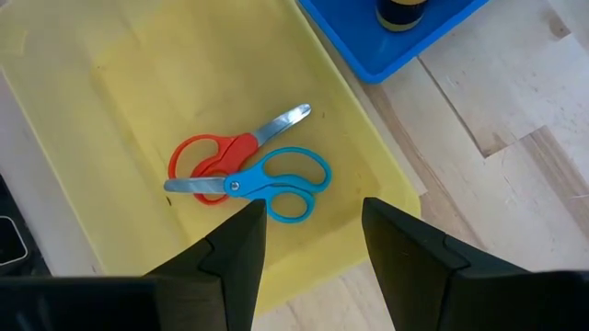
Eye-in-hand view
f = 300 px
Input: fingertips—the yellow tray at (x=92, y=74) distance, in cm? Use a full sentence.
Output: The gap between the jaw tips and the yellow tray at (x=92, y=74) is about 26.2 cm.
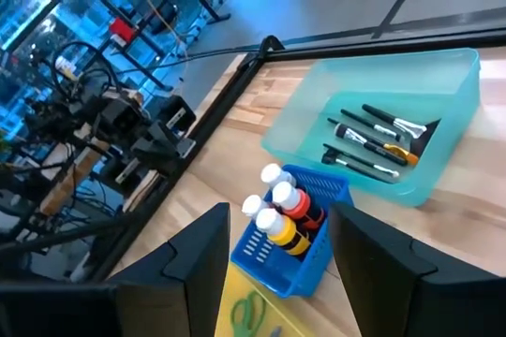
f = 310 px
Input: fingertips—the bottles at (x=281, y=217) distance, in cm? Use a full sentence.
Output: The gap between the jaw tips and the bottles at (x=281, y=217) is about 24.2 cm.
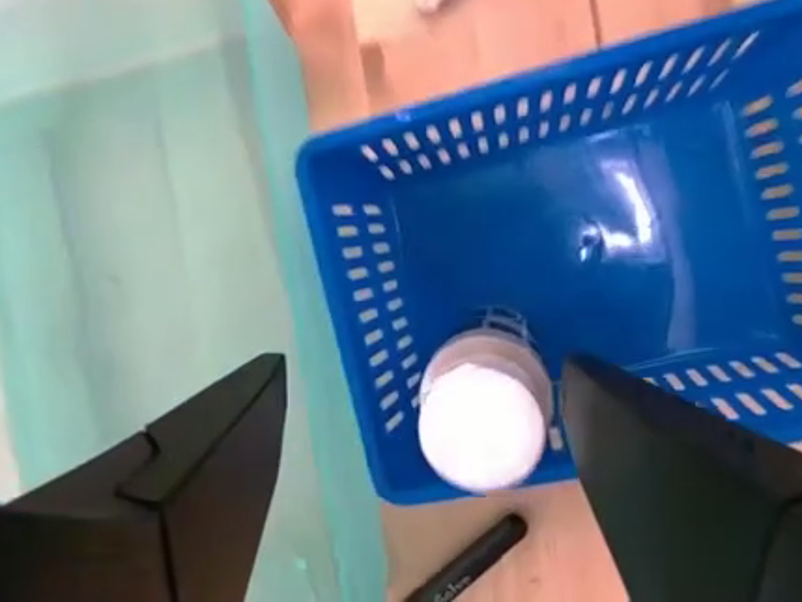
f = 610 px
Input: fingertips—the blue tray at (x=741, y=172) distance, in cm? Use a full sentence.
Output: The gap between the jaw tips and the blue tray at (x=741, y=172) is about 15.8 cm.
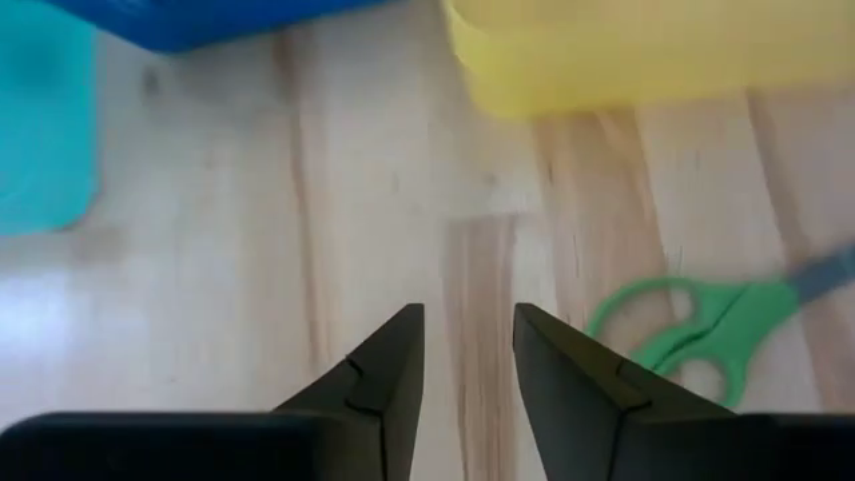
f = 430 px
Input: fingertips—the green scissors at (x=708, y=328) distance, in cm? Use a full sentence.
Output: The gap between the jaw tips and the green scissors at (x=708, y=328) is about 11.0 cm.
